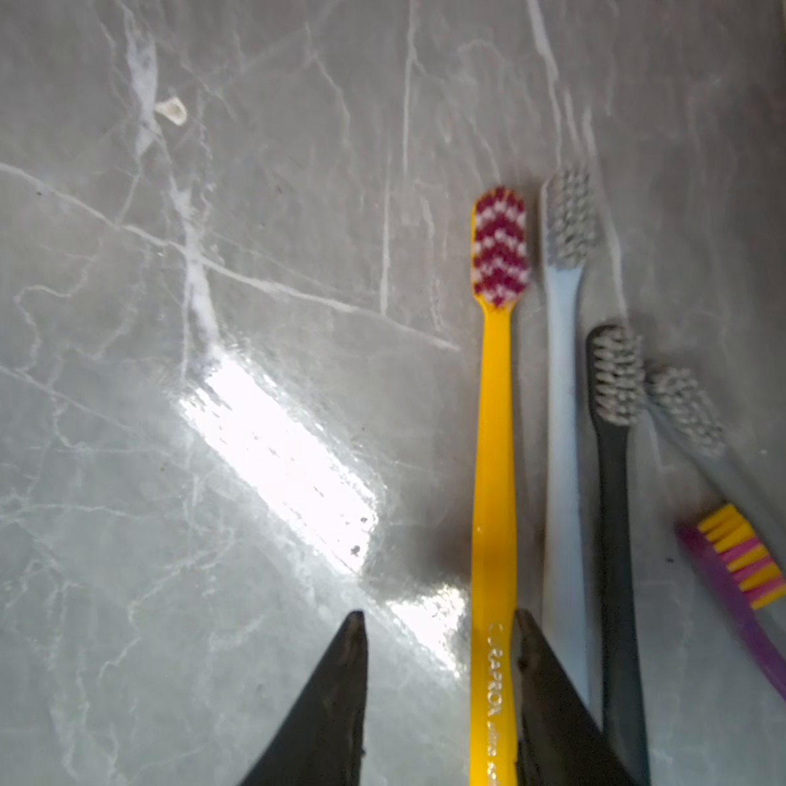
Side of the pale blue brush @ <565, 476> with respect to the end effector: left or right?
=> I'd say right.
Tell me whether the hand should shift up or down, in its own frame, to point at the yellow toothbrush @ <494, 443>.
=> Move up.
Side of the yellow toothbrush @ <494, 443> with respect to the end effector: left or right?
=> I'd say right.
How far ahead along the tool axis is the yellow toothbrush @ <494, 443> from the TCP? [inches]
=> About 1.1 in.
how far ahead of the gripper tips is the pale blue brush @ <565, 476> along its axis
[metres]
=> Around 0.028 m to go.
